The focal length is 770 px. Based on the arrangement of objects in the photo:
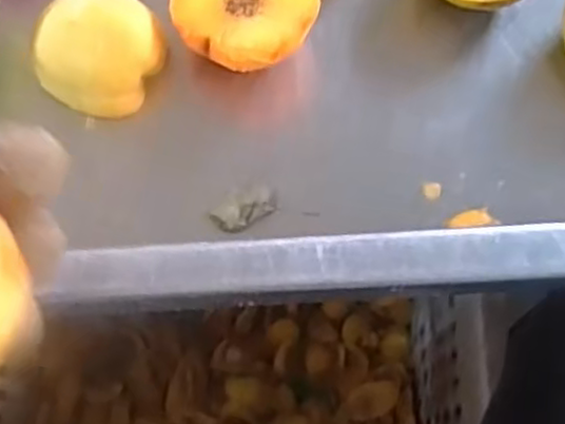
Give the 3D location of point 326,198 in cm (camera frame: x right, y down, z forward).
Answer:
(2.0, -0.6, 35.7)

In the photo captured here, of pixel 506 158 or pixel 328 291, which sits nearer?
pixel 328 291

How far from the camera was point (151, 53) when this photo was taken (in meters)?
0.354

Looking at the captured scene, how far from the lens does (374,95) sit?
0.373 m

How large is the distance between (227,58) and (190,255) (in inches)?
3.95

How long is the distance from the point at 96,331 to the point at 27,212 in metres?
0.424

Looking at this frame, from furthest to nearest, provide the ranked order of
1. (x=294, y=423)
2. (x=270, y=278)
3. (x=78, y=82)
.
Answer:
(x=294, y=423) > (x=78, y=82) > (x=270, y=278)

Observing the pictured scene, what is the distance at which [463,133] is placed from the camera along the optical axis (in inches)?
14.33

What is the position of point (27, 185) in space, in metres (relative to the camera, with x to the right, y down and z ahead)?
(-0.075, -0.008, 0.228)

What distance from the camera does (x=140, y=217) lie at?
0.436m

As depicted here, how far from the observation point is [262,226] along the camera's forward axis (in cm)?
34.7

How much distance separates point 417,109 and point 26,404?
16.55 inches

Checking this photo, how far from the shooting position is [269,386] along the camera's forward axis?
649mm

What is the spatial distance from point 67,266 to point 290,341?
1.334 ft

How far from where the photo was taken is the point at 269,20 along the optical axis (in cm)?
34.5

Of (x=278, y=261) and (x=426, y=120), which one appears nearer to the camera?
(x=278, y=261)

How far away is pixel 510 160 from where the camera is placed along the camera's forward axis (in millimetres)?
359

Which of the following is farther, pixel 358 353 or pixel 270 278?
pixel 358 353

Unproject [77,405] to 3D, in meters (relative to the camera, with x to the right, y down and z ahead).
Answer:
(-0.163, 0.153, 0.615)

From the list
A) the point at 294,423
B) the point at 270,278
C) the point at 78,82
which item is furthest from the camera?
the point at 294,423

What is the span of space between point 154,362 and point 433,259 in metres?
0.400

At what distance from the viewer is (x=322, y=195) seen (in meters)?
0.358

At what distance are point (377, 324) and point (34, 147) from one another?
19.51 inches
